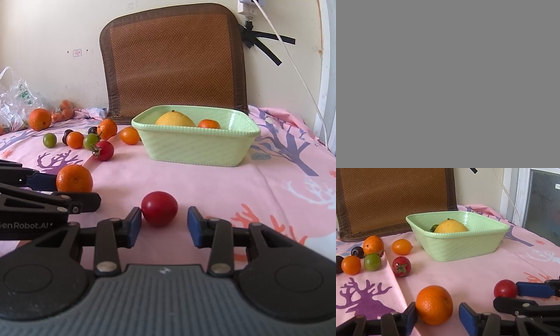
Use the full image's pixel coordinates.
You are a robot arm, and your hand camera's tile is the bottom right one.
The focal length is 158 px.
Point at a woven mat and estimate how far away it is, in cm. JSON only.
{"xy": [394, 183], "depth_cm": 40.5}
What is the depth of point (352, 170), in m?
0.332
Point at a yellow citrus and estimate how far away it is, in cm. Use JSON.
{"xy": [450, 226], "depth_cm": 24.4}
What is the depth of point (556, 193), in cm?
38.8
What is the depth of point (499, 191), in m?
0.595
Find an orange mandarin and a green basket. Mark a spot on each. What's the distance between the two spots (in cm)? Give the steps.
Orange mandarin: at (434, 304), depth ≈ 13.1 cm
Green basket: at (458, 249), depth ≈ 24.8 cm
Difference in the image plane ≈ 7.0 cm
Depth difference = 24.8 - 13.1 = 11.7 cm
Total distance = √(difference in the image plane² + depth difference²) = √(7.0² + 11.7²) = 13.6 cm
